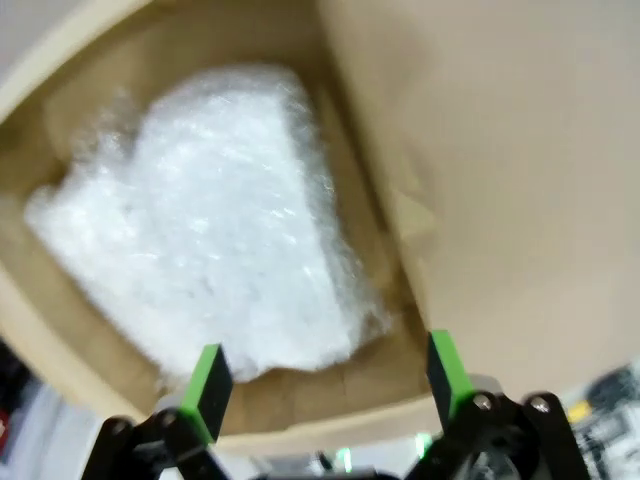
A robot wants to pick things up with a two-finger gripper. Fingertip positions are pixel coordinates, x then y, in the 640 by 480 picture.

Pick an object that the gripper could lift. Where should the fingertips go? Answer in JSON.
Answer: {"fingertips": [[358, 201], [436, 176]]}

